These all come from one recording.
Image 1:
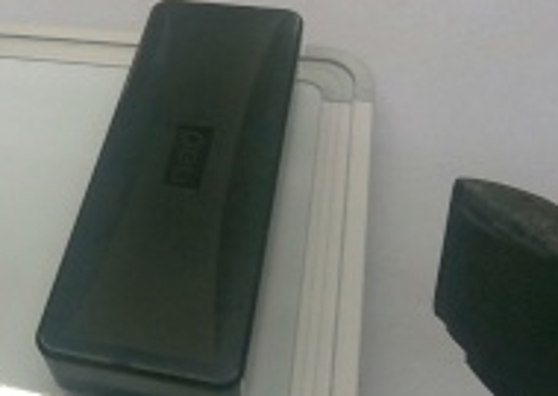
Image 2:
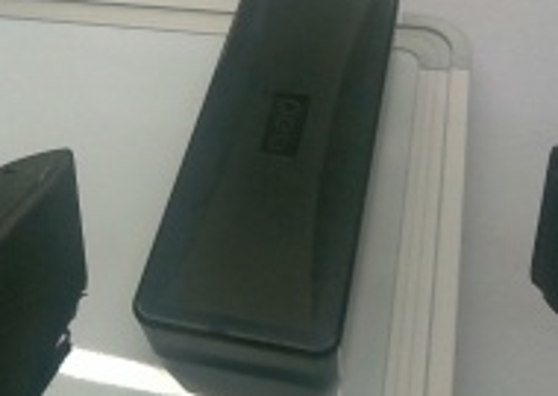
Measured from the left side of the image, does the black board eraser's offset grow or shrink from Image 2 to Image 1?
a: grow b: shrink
b
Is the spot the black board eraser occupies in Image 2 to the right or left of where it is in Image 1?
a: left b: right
b
